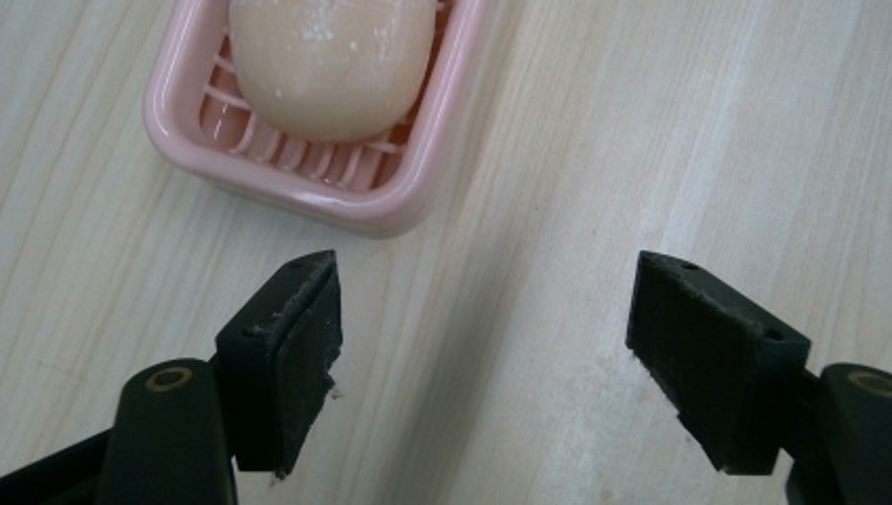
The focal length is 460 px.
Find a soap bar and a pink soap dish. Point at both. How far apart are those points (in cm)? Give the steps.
Soap bar: at (329, 55), depth ≈ 11.7 cm
Pink soap dish: at (360, 203), depth ≈ 12.7 cm
Offset in the image plane ≈ 3.7 cm
Depth offset = 12.7 - 11.7 = 1.0 cm
Distance = √(offset in the image plane² + depth offset²) = √(3.7² + 1.0²) = 3.8 cm
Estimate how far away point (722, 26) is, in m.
0.161
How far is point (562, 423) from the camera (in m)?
0.153
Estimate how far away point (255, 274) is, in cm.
15.7
